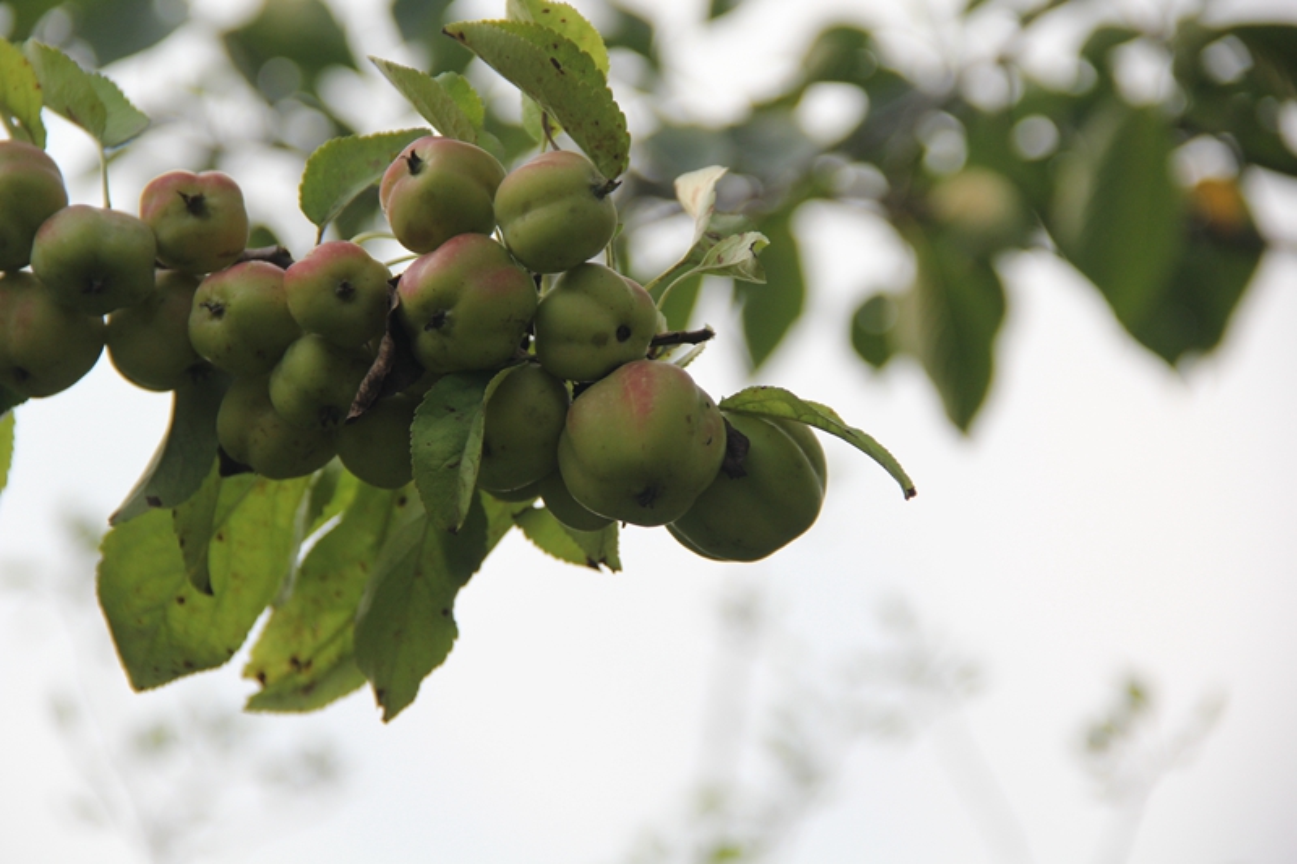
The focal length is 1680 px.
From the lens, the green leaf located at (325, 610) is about 0.426 m away.
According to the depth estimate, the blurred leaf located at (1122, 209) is 0.678 m from the camera.
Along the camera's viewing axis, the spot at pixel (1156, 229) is 0.684 m out.
